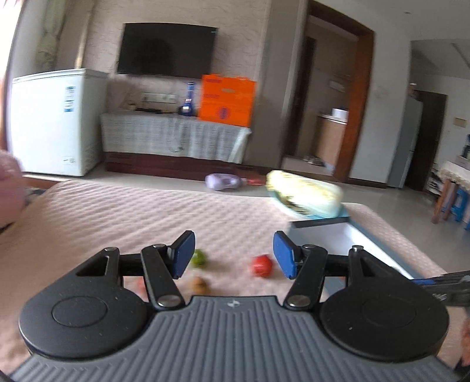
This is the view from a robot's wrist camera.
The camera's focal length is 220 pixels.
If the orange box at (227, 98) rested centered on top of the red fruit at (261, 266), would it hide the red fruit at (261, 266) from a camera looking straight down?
yes

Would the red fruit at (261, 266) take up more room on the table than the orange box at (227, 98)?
no

